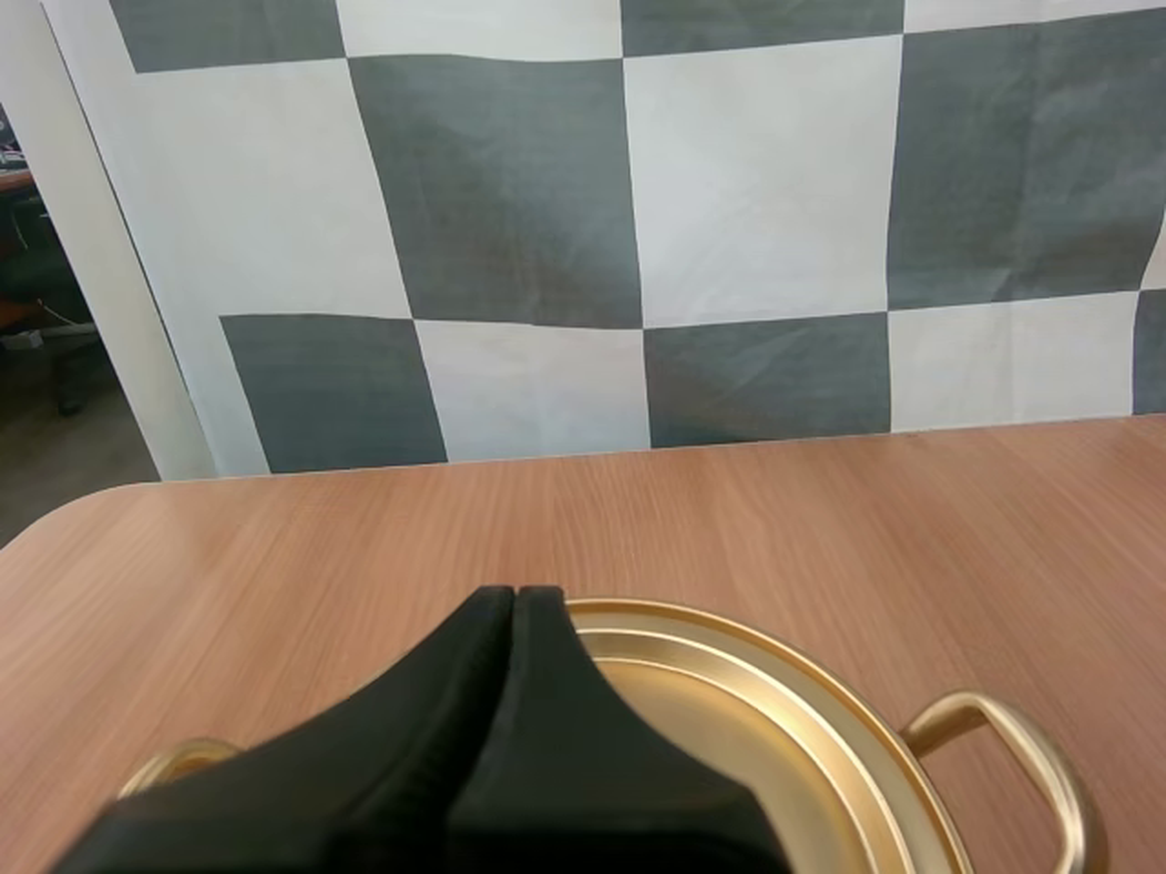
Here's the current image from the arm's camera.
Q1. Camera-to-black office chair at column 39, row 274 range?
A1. 234.8 cm

